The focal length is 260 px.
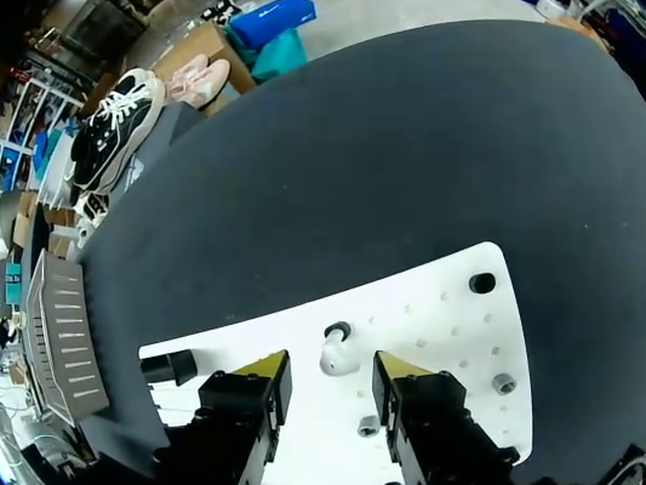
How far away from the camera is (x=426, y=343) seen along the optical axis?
120 mm

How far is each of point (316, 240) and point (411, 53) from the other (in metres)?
0.171

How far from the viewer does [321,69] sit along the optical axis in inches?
7.01

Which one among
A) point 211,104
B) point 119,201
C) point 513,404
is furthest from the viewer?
point 211,104

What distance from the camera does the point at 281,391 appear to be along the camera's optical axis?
3.32 inches

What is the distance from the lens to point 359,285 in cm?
14.3

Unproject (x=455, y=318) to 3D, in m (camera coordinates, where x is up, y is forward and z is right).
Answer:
(-0.039, 0.118, 0.069)

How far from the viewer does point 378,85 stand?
0.527 feet

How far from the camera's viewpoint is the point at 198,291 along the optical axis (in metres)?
0.176

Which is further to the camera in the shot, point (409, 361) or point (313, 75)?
point (313, 75)

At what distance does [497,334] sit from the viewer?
0.356 ft

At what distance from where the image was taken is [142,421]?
185mm

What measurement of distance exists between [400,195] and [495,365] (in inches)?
4.47

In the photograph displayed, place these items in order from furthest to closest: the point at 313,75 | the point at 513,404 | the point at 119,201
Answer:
1. the point at 119,201
2. the point at 313,75
3. the point at 513,404

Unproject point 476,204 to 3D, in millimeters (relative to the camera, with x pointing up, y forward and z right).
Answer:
(24, 130, 90)

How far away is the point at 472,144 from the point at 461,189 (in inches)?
1.35

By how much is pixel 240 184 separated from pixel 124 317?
198mm

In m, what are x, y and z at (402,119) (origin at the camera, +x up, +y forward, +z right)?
(0.083, 0.151, 0.052)

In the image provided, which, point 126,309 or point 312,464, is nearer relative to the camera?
point 312,464

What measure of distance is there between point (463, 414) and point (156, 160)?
0.310 m

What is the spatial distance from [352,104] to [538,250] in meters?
0.157

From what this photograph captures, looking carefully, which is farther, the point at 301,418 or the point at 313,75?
the point at 313,75

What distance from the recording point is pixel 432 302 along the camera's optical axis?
12.3 centimetres
